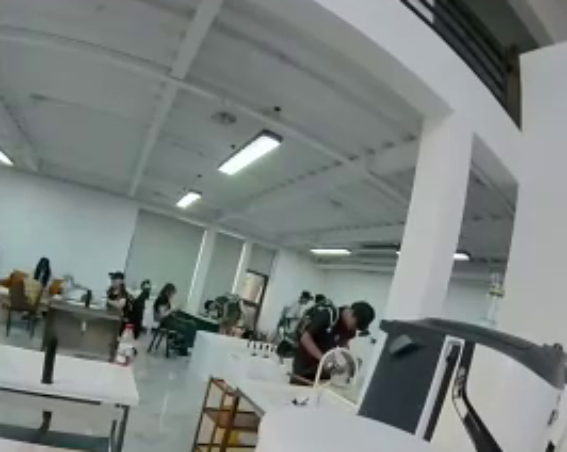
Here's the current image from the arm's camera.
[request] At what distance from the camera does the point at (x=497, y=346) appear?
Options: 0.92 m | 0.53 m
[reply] 0.92 m
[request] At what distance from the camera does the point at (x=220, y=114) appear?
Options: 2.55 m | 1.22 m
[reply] 2.55 m
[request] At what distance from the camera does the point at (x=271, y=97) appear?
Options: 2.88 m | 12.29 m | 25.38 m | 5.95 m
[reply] 2.88 m
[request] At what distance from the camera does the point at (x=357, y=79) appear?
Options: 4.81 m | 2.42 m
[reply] 2.42 m
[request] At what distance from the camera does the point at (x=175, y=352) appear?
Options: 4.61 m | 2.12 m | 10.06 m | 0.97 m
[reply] 4.61 m
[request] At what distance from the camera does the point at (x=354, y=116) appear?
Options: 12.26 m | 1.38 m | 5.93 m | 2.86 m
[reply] 2.86 m
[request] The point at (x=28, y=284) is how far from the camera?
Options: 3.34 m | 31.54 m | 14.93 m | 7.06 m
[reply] 3.34 m
